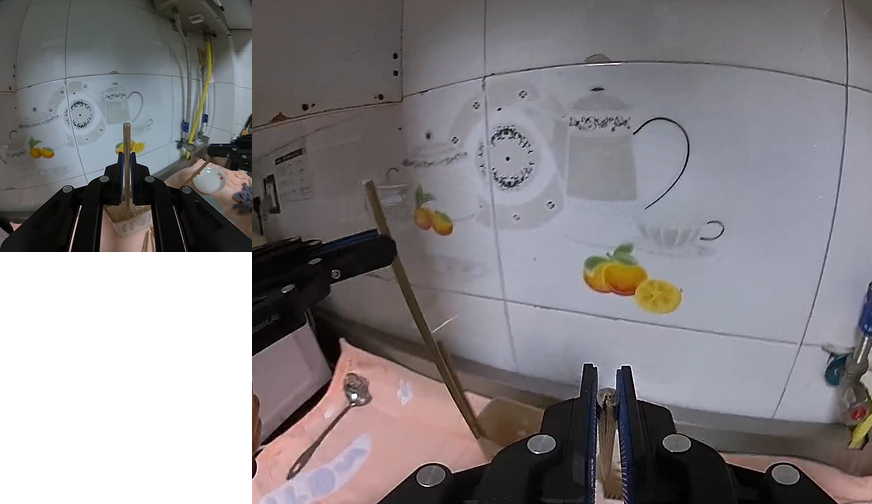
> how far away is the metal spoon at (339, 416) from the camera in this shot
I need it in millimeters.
500 millimeters
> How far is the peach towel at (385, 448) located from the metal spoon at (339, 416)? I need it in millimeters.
140 millimeters
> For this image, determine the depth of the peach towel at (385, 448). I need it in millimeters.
445 millimeters
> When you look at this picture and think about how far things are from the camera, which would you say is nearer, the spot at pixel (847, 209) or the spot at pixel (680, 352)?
the spot at pixel (847, 209)
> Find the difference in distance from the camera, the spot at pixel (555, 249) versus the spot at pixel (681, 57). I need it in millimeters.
112 millimeters
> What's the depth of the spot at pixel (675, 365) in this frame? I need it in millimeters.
352 millimeters
